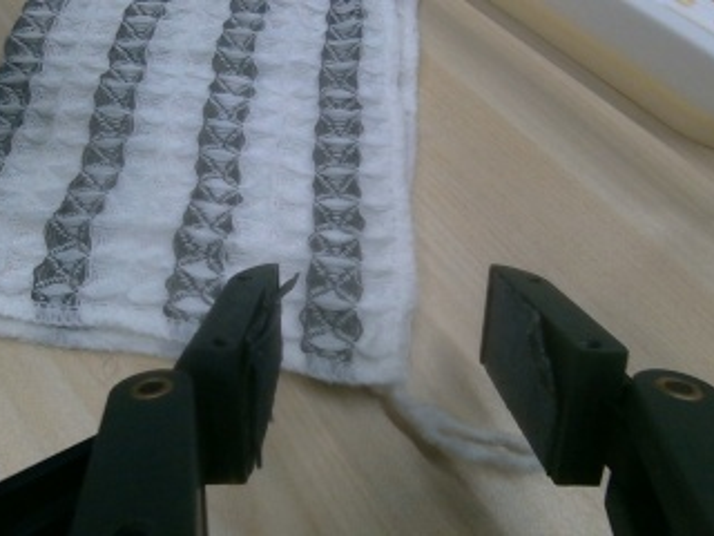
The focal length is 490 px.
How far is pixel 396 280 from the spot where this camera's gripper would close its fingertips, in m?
0.017

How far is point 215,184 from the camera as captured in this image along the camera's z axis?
14.2cm

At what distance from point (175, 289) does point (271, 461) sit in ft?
0.167

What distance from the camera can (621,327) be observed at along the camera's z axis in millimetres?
127

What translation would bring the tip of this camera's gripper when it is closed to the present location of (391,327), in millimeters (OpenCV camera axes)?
(4, 8, 10)

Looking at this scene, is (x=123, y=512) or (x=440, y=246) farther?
(x=440, y=246)

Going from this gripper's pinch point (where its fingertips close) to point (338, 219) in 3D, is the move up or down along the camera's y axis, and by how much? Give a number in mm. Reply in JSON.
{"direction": "up", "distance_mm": 20}

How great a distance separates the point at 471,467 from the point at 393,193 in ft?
0.247

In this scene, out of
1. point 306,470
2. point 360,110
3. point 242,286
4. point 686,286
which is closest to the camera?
point 242,286

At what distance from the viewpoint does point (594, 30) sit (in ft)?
0.521

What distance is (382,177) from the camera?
144 millimetres

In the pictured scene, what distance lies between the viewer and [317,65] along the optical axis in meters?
0.166

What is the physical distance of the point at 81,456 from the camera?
0.059 meters

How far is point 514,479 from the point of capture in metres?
0.110

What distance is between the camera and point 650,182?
14.8 cm

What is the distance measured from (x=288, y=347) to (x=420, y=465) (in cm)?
4.1

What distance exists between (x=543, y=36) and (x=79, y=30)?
0.538ft

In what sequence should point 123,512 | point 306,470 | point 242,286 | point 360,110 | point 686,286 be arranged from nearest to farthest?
1. point 123,512
2. point 242,286
3. point 306,470
4. point 686,286
5. point 360,110

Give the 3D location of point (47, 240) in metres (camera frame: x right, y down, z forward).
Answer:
(-0.083, -0.008, 0.127)

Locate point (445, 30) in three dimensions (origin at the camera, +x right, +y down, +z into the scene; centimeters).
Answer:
(3.2, -8.6, 17.6)

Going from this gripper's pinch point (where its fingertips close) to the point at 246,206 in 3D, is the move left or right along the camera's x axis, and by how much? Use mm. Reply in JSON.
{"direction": "left", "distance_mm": 36}

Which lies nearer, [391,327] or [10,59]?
[391,327]

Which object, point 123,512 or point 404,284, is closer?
point 123,512

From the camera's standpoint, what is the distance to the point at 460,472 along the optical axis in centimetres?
11.0

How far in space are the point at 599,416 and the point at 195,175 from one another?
4.76 inches

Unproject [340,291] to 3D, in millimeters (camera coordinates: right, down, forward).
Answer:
(-4, 6, 126)

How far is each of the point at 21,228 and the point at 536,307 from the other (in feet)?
0.430
